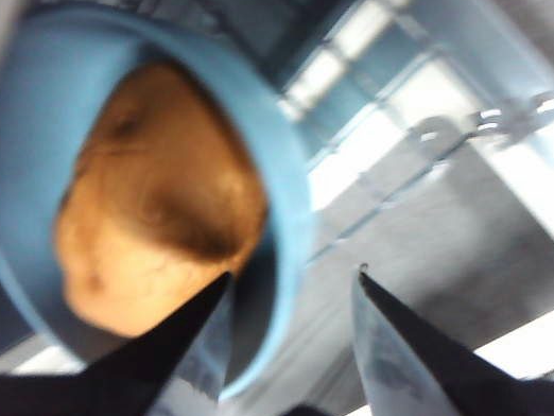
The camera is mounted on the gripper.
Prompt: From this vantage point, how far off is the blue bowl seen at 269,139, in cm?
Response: 12.4

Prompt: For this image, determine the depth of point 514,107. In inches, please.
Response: 6.7

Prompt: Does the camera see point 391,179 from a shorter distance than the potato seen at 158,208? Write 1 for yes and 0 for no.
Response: 0

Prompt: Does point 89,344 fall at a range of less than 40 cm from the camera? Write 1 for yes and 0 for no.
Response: 1

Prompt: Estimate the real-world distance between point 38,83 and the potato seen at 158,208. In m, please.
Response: 0.057

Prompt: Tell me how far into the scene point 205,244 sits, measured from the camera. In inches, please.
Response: 5.4

